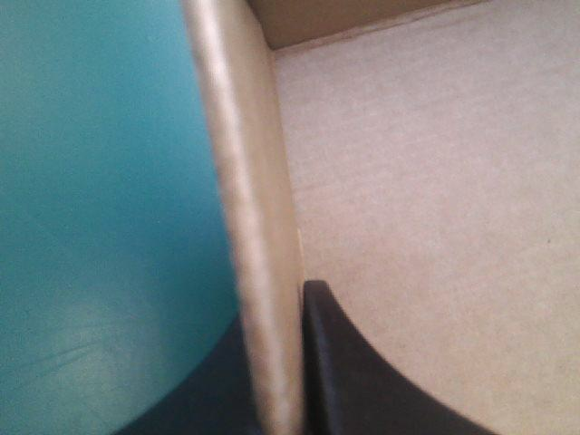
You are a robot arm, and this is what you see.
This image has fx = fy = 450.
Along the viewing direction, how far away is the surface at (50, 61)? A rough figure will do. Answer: 22 centimetres.
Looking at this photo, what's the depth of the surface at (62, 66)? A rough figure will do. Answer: 22 centimetres.
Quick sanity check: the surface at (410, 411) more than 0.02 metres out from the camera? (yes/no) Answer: Yes.
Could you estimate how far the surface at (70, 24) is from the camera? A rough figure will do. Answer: 22 centimetres.
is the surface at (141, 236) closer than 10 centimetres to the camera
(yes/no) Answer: No.
